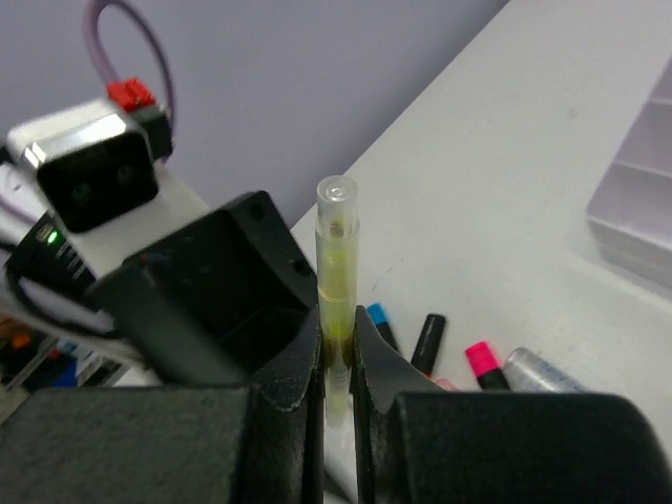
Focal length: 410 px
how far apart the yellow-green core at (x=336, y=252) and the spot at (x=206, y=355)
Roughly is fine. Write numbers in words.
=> eighty-eight millimetres
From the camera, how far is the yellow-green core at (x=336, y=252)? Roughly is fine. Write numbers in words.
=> ninety-eight millimetres
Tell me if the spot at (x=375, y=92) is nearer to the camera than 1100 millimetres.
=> yes
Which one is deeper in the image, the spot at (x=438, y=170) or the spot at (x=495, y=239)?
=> the spot at (x=438, y=170)
